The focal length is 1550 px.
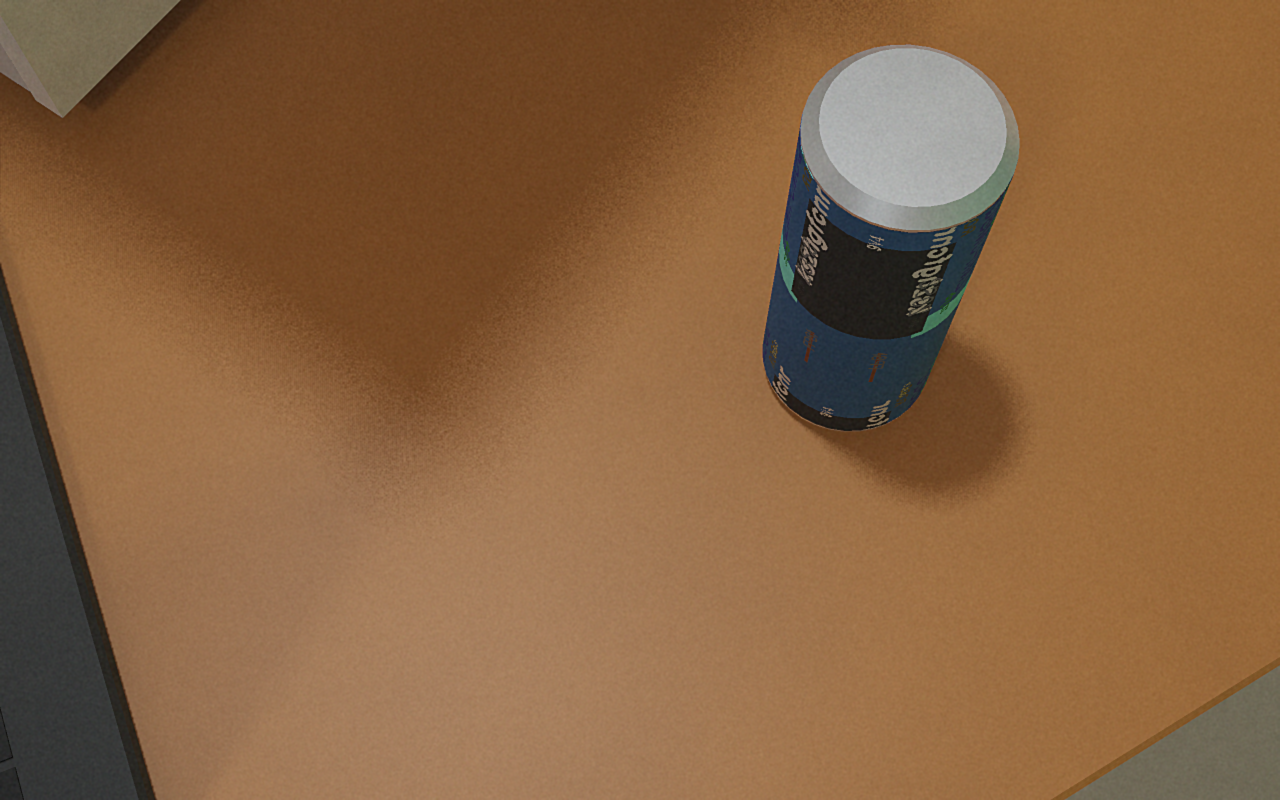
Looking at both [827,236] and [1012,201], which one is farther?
[1012,201]

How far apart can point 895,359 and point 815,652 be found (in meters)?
0.091

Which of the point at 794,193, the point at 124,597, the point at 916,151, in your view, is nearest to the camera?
the point at 916,151

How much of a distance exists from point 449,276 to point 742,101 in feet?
0.391

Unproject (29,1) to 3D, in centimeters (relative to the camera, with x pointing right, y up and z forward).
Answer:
(-18.4, 12.0, 46.7)

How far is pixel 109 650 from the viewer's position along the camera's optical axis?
1.482ft

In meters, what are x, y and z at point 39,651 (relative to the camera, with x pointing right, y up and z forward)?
(-0.173, -0.072, 0.444)

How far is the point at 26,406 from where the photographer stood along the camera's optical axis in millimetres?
475

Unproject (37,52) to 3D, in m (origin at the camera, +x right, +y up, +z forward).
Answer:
(-0.188, 0.108, 0.482)

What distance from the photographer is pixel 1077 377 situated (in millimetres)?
492

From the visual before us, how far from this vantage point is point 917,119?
0.372 m

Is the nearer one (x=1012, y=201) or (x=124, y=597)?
(x=124, y=597)

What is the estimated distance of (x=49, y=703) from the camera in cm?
43.8

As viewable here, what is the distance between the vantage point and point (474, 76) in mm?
537

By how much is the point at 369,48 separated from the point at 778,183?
15.2 cm

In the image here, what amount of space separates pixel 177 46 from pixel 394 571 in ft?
0.691

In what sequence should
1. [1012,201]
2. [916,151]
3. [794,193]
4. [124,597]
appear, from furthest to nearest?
[1012,201], [124,597], [794,193], [916,151]

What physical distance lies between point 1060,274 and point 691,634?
172mm

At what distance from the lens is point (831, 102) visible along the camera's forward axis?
1.226 feet

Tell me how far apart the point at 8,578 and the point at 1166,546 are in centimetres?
34.5

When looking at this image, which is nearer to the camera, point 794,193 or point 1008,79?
point 794,193

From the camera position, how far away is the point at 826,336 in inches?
16.79

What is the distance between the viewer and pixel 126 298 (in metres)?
0.503
